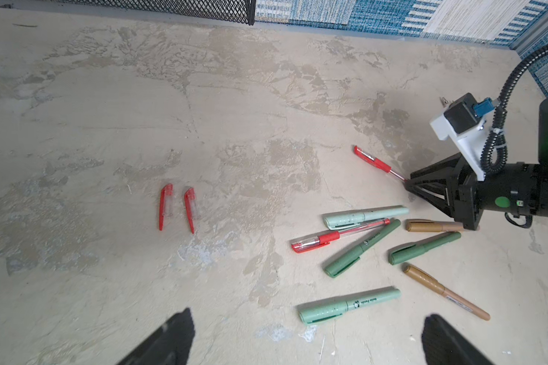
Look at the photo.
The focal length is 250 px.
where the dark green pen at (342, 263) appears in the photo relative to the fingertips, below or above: Above
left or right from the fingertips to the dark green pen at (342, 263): Right
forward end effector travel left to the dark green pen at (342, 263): 17.8cm
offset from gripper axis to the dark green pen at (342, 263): 4.7cm to the right, 13.5cm down
